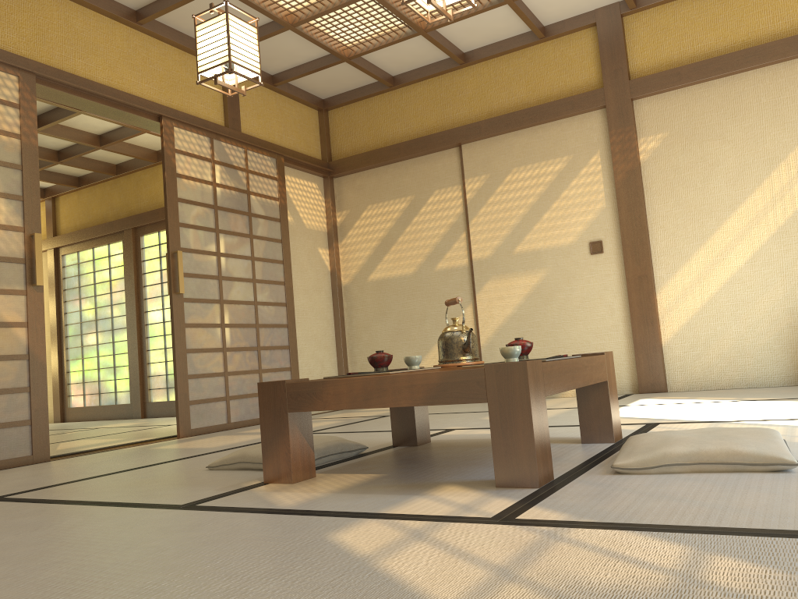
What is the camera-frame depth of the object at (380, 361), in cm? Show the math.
Edge pixels: (367, 359), (392, 359)
Actual span across the line of sight ≈ 9.9 cm
Apparent span = 392 − 367 = 25 px
Focal length ≈ 690 px
Depth = focal length × actual span ÷ apparent span = 690 × 9.9 ÷ 25 = 273.2 cm
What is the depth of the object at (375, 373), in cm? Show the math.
Edge pixels: (323, 377), (440, 367)
Actual span across the line of sight ≈ 46.5 cm
Apparent span = √((440 − 323)² + (377 − 367)²) = 117 px
Depth = focal length × actual span ÷ apparent span = 690 × 46.5 ÷ 117 = 274.2 cm
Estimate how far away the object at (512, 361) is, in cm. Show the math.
Edge pixels: (456, 366), (581, 355)
Actual span across the line of sight ≈ 44.6 cm
Apparent span = √((581 − 456)² + (366 − 355)²) = 125 px
Depth = focal length × actual span ÷ apparent span = 690 × 44.6 ÷ 125 = 246.2 cm
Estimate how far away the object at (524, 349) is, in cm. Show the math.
Edge pixels: (511, 341), (528, 357)
Actual span across the line of sight ≈ 8.6 cm
Apparent span = √((528 − 511)² + (357 − 341)²) = 23 px
Depth = focal length × actual span ÷ apparent span = 690 × 8.6 ÷ 23 = 258.0 cm
